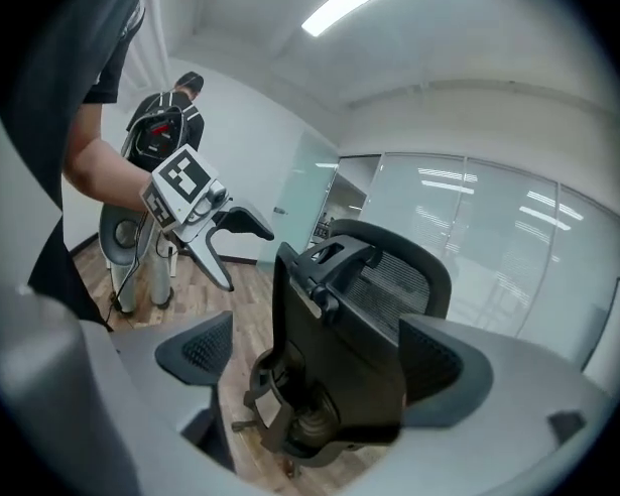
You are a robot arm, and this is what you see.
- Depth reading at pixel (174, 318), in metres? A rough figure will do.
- Around 0.9 m
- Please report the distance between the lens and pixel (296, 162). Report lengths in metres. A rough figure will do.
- Around 2.2 m
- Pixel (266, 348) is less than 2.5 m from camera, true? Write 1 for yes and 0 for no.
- 1
